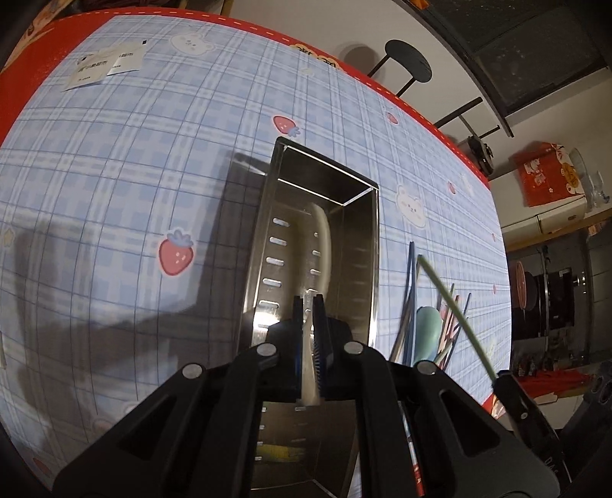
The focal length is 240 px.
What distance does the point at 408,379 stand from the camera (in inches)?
2.63

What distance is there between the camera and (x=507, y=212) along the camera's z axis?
4.441 feet

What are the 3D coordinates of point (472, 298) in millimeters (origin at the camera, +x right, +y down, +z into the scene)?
(299, 94, 341)

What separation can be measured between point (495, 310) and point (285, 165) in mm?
563

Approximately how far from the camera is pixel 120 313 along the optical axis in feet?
0.364

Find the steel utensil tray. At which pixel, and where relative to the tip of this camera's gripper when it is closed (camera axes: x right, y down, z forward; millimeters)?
(356, 276), offset (39, -12, 49)

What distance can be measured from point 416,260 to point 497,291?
15.51 inches

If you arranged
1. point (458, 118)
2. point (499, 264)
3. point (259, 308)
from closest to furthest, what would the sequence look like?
1. point (259, 308)
2. point (499, 264)
3. point (458, 118)

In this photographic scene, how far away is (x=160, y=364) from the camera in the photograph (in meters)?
0.116

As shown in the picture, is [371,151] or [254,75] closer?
[254,75]

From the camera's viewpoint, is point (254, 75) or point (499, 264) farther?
point (499, 264)

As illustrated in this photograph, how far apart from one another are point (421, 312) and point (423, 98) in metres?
1.364

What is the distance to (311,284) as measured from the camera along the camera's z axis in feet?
0.609

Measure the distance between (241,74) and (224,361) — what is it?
274mm

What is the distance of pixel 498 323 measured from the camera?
41.1 cm

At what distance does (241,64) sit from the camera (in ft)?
0.679

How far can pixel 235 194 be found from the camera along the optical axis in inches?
6.77

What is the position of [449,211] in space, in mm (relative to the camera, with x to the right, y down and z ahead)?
(251, -60, 356)

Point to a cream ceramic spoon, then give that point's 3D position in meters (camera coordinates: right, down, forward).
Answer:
(320, 245), at (0.012, -0.001, 0.194)
